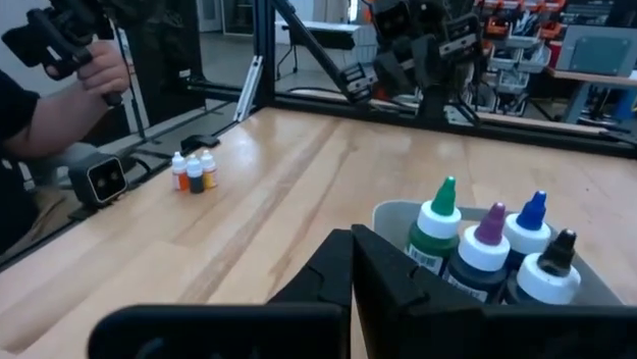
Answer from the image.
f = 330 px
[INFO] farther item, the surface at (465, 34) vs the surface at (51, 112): the surface at (51, 112)
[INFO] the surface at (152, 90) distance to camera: 258.9 cm
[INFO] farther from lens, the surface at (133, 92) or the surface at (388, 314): the surface at (133, 92)
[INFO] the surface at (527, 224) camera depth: 21.3 cm
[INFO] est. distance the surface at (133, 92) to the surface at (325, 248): 277.6 cm
